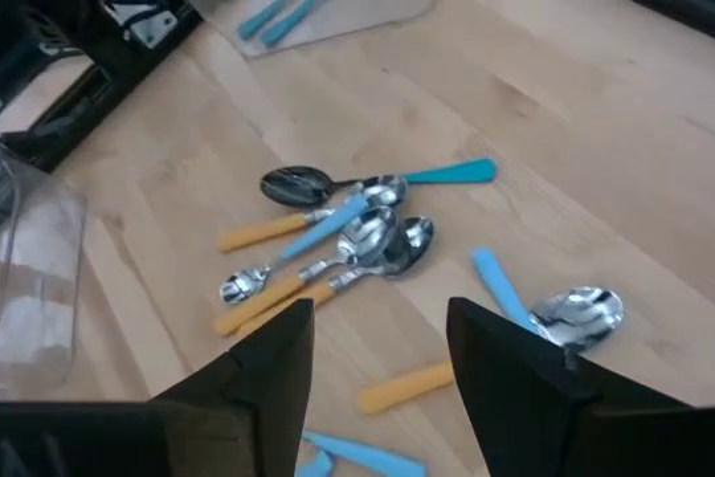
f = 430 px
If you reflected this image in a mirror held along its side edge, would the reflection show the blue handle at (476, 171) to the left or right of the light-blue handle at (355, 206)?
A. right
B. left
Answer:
B
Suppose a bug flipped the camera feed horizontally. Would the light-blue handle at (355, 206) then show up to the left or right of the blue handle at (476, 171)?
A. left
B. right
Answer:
B
